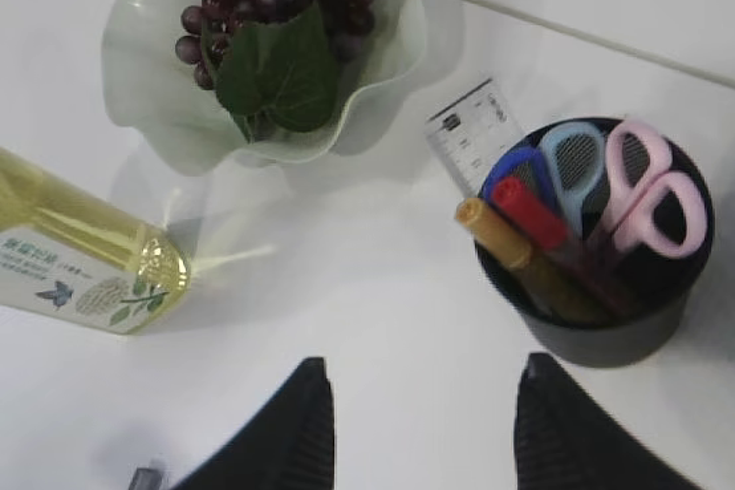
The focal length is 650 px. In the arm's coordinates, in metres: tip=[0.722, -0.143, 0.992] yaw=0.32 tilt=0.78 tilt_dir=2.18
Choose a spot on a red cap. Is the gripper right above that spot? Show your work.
Red cap: pixel (514, 198)
Where the gripper would land: (532, 417)
Gap right in the picture ≈ 0.010 m (measured parallel to the ground, though from here the point appears left of the landing spot)
Gap up in the picture ≈ 0.067 m
Picture right, in the arm's axes = (cos(yaw), sin(yaw)) = (cos(0.32), sin(0.32)) = (0.949, 0.315)
Picture up, in the arm's axes = (-sin(yaw), cos(yaw)) = (-0.315, 0.949)
Move = gap right × picture right + gap up × picture up = 0.010 × (0.949, 0.315) + 0.067 × (-0.315, 0.949) = (-0.012, 0.067) m
Target = tip + move = (0.722, -0.143) + (-0.012, 0.067) = (0.710, -0.076) m
Length of the move = √((-0.012)² + 0.067²) = 0.068 m
Lined up (within 0.02 m)? 0.068 ≥ 0.02, so no
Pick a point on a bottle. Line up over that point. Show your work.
Bottle: pixel (81, 262)
Where the gripper would land: (532, 417)
Gap right in the picture ≈ -0.209 m
Gap up in the picture ≈ 0.076 m
Picture right, in the arm's axes = (cos(yaw), sin(yaw)) = (cos(0.32), sin(0.32)) = (0.949, 0.315)
Picture up, in the arm's axes = (-sin(yaw), cos(yaw)) = (-0.315, 0.949)
Move = gap right × picture right + gap up × picture up = -0.209 × (0.949, 0.315) + 0.076 × (-0.315, 0.949) = (-0.222, 0.006) m
Target = tip + move = (0.722, -0.143) + (-0.222, 0.006) = (0.500, -0.137) m
Length of the move = √((-0.222)² + 0.006²) = 0.222 m
Lined up before moving (within 0.02 m)? 0.222 ≥ 0.02, so no
